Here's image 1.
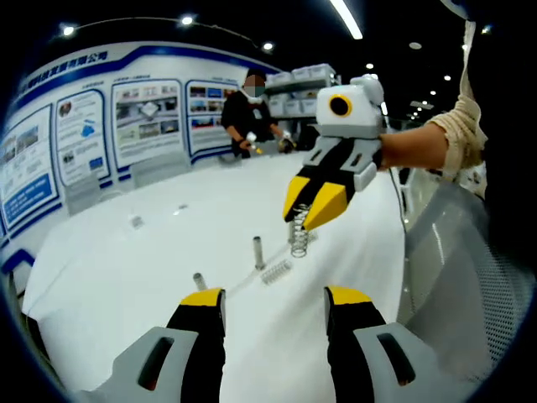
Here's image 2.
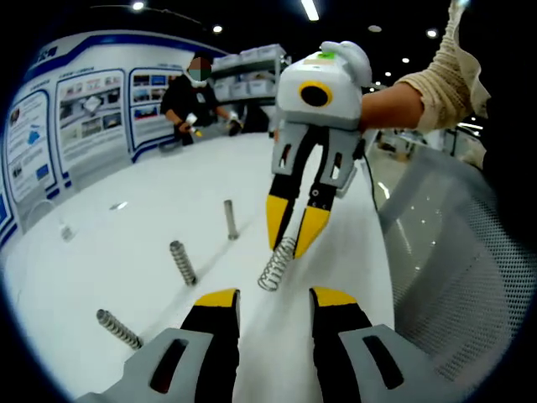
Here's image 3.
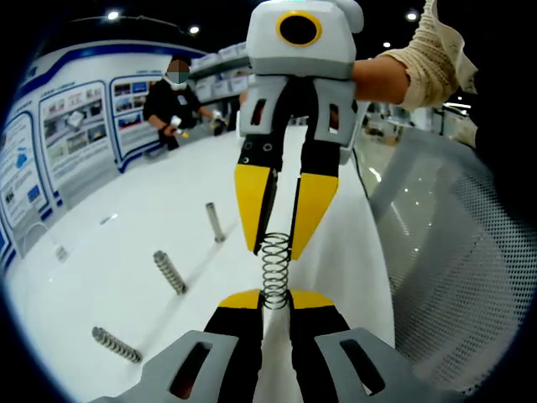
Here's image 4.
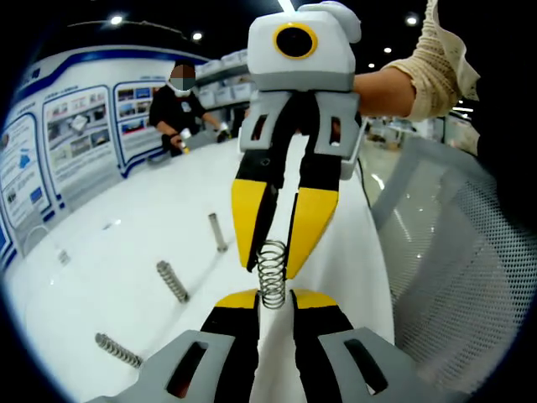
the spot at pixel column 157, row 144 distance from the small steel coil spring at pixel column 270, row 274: 271.6 cm
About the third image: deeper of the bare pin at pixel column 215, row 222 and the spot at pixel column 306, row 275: the bare pin at pixel column 215, row 222
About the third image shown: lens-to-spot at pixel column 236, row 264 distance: 20.1 cm
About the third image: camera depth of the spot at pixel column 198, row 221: 28.8 cm
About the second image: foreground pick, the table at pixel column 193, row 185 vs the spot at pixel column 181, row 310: the spot at pixel column 181, row 310
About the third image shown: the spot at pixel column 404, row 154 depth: 23.5 cm
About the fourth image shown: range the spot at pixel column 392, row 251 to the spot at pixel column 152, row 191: 67.4 cm
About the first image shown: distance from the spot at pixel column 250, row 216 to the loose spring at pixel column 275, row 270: 20.1 cm
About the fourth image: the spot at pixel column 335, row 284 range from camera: 17.3 cm
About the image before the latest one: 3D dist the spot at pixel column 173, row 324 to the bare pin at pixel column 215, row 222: 13.8 cm
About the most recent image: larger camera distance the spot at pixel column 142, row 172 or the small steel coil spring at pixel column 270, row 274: the spot at pixel column 142, row 172
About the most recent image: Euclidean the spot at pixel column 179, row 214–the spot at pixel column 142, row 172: 83.2 cm
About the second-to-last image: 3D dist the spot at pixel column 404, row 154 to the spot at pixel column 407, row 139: 3.0 cm
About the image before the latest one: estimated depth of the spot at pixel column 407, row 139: 22.6 cm
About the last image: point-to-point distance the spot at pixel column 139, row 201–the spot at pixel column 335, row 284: 57.0 cm
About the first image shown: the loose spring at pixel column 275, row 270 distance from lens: 27.0 cm
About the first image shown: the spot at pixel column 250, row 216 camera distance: 44.8 cm
